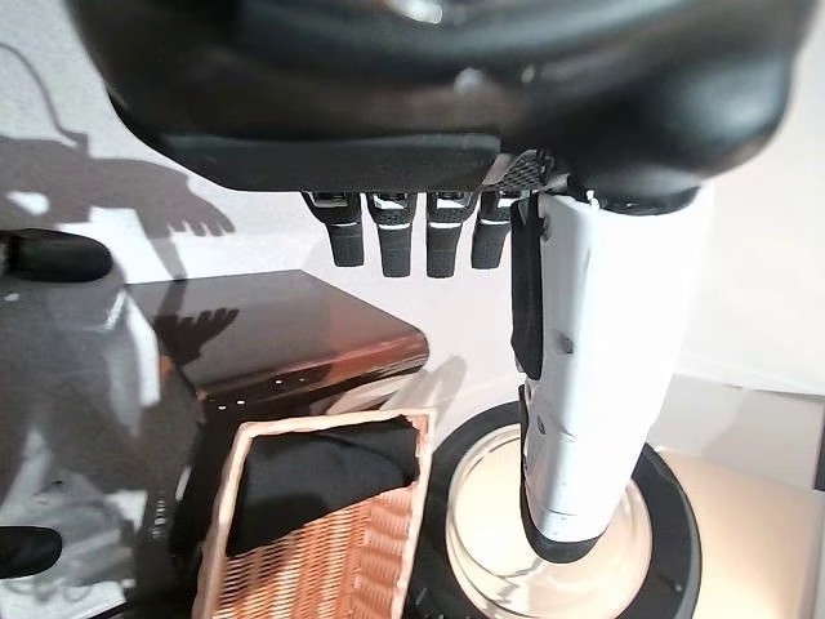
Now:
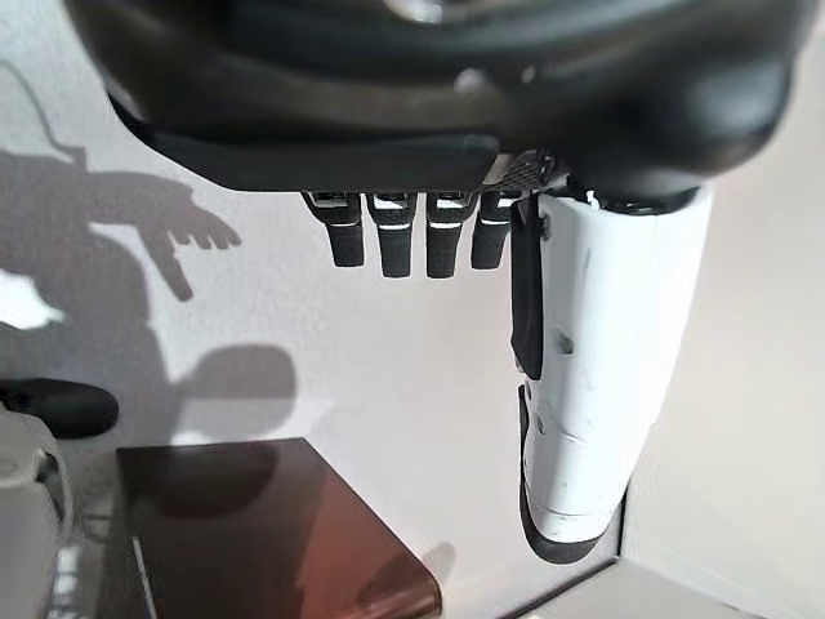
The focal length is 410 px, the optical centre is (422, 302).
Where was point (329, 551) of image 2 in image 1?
[322, 326]
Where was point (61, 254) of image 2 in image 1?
out of view
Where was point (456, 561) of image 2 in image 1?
[468, 371]
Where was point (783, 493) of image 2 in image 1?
[778, 276]
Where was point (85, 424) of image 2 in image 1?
[81, 266]
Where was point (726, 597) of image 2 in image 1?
[724, 379]
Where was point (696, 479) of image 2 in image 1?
[695, 280]
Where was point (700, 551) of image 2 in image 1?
[700, 344]
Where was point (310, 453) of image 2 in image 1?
[304, 278]
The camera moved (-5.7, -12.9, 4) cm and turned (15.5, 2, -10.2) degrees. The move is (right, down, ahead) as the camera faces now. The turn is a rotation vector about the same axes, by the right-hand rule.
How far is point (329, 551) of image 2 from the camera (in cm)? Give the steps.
Match in image 1: (322, 326)
Lens distortion: small
Without the rotation = (322, 326) rotated by (-15.5, -2, 10.2) degrees = (288, 421)
Shift in y = 421 - 551 = -130 px
Pixels from centre = 421 - 302 = 119 px
Depth = (focal length * move down - pixels from centre * move ahead) / shift = (410 * (-12.9) - 119 * 4) / (-130) = (-5289 - 476) / (-130) = -5765 / (-130) = 44.3 cm
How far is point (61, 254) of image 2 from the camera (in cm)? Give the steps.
Match in image 1: out of view, so can't triangulate
Depth ≈ 47.4 cm
